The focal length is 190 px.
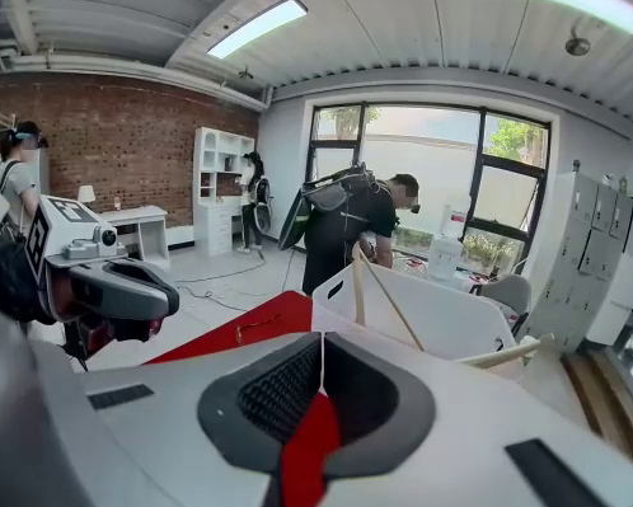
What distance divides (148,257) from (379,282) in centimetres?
302.1

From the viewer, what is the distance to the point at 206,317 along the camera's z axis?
158.2cm

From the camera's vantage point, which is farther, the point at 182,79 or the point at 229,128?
the point at 229,128

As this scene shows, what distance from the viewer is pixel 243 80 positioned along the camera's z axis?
2.48 meters

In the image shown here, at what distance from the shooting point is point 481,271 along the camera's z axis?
7.441 ft

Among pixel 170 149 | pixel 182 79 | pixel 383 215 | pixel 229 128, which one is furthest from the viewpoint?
pixel 229 128

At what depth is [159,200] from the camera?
2407mm

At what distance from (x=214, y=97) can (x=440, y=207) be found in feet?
13.34

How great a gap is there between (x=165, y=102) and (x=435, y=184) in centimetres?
416.3

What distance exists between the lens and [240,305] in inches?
72.73

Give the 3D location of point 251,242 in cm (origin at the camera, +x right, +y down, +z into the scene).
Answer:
(-110.4, -18.3, 313.7)

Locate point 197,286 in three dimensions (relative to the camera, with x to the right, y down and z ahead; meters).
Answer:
(-1.355, 0.396, 2.000)

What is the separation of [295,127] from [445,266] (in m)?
3.17

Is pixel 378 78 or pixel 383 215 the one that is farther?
pixel 378 78

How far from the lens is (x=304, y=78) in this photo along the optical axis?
93.47 inches

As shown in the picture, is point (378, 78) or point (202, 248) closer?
point (378, 78)

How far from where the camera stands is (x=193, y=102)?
2.22 m

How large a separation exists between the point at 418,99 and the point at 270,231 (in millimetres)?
3447

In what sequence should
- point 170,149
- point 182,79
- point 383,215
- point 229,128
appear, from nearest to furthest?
point 383,215
point 182,79
point 170,149
point 229,128

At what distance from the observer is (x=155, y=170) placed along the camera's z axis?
2211 millimetres

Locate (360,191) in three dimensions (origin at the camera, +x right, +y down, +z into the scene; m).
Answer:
(0.251, -0.356, 1.043)

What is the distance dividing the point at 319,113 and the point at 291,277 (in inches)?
114.24

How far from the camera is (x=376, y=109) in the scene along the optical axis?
2450mm
